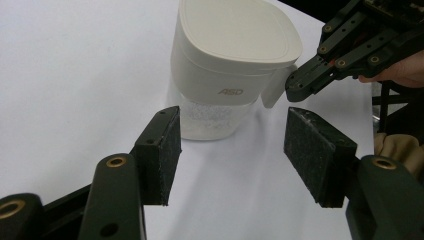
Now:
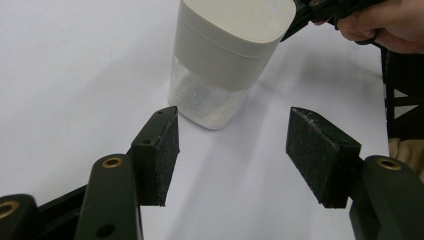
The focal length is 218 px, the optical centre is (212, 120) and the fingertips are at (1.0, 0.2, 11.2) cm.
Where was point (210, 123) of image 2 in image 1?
[210, 134]
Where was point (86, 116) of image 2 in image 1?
[86, 111]
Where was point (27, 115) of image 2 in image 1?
[27, 107]
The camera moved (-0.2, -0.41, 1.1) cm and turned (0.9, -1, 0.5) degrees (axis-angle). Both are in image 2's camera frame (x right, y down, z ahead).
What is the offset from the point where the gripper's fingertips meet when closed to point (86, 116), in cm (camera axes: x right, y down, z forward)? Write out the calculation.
Match in image 1: (86, 111)
Lens distortion: small
Without the rotation = (86, 111) rotated by (-0.9, 1, -0.5) degrees = (91, 116)
Shift in x = 91 - 86 = 5 px, too small to triangulate
Estimated depth ≈ 20.1 cm
Right of the camera = (x - centre x) × depth / focal length = (86 - 212) × 20.1 / 218 = -11.6 cm
Down from the camera = (y - centre y) × depth / focal length = (116 - 120) × 20.1 / 218 = -0.4 cm
Offset = (right, down, depth) - fingertips = (-11.6, -0.4, 20.1) - (1.0, 0.2, 11.2) = (-12.6, -0.6, 8.9) cm
Between the fingers? no
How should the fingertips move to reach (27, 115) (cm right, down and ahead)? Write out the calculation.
Match in image 1: (27, 107)
Lens distortion: small
Without the rotation = (27, 107) rotated by (-0.9, 1, -0.5) degrees = (33, 112)
Shift in x = 33 - 27 = 6 px, too small to triangulate
Estimated depth ≈ 19.0 cm
Right of the camera ≈ -16.3 cm
Down from the camera ≈ -0.4 cm
Offset = (right, down, depth) - fingertips = (-16.3, -0.4, 19.0) - (1.0, 0.2, 11.2) = (-17.3, -0.6, 7.8) cm
Between the fingers? no
